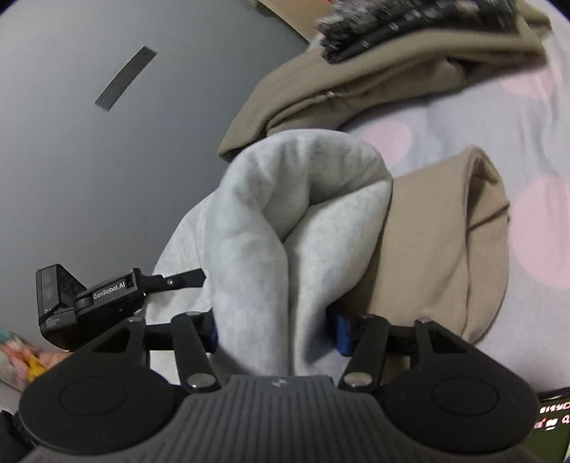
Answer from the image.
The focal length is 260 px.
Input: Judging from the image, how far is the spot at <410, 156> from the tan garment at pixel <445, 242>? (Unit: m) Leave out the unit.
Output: 0.127
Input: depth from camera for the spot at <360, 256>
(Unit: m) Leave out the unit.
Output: 0.111
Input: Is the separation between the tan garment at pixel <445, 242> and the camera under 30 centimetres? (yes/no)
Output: Yes.
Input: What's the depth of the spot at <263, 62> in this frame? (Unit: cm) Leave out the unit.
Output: 138.6
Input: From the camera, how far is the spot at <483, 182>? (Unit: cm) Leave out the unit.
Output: 11.4
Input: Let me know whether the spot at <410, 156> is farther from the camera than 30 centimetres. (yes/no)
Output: No.
